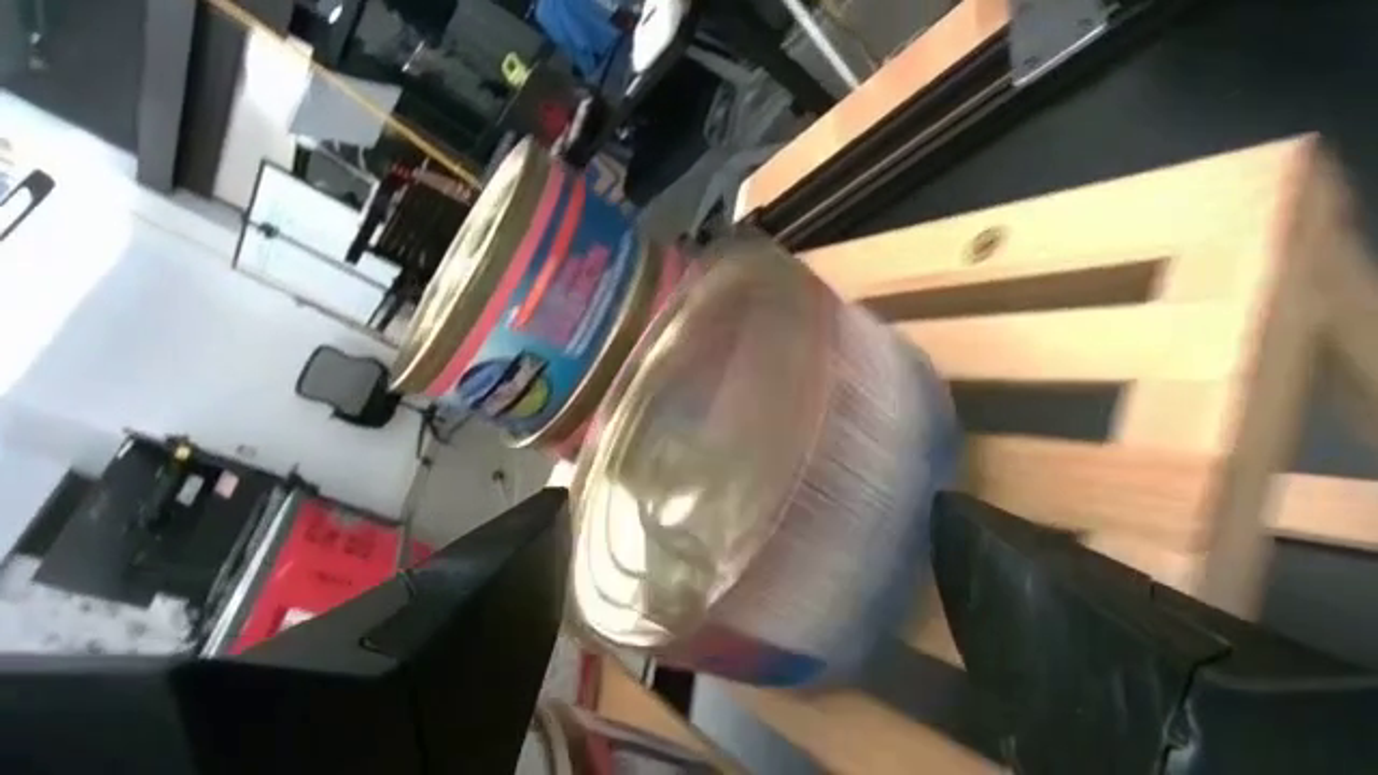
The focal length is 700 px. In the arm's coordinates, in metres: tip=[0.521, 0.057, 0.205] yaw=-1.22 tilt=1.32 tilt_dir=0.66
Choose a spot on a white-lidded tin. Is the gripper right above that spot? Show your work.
White-lidded tin: pixel (767, 463)
Going straight down, the gripper lands at: (800, 536)
Error right in the picture ≈ 0.000 m
Error up in the picture ≈ 0.012 m
Picture right, in the arm's axes = (cos(yaw), sin(yaw)) = (cos(-1.22), sin(-1.22)) = (0.344, -0.939)
Picture up, in the arm's axes = (-sin(yaw), cos(yaw)) = (0.939, 0.344)
Move = error right * picture right + error up * picture up = 0.000 * (0.344, -0.939) + 0.012 * (0.939, 0.344) = (0.011, 0.004) m
New position = tip + move = (0.521, 0.057) + (0.011, 0.004) = (0.532, 0.061) m
Length of the move = sqrt(0.011^2 + 0.004^2) = 0.012 m
Lined up (within 0.02 m)? 0.012 < 0.02, so yes
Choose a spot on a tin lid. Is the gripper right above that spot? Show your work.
Tin lid: pixel (711, 412)
Going straight down, the gripper lands at: (800, 536)
Error right in the picture ≈ -0.009 m
Error up in the picture ≈ 0.029 m
Picture right, in the arm's axes = (cos(yaw), sin(yaw)) = (cos(-1.22), sin(-1.22)) = (0.344, -0.939)
Picture up, in the arm's axes = (-sin(yaw), cos(yaw)) = (0.939, 0.344)
Move = error right * picture right + error up * picture up = -0.009 * (0.344, -0.939) + 0.029 * (0.939, 0.344) = (0.024, 0.018) m
New position = tip + move = (0.521, 0.057) + (0.024, 0.018) = (0.545, 0.075) m
Length of the move = sqrt(0.024^2 + 0.018^2) = 0.030 m
Lined up (within 0.02 m)? 0.030 >= 0.02, so no
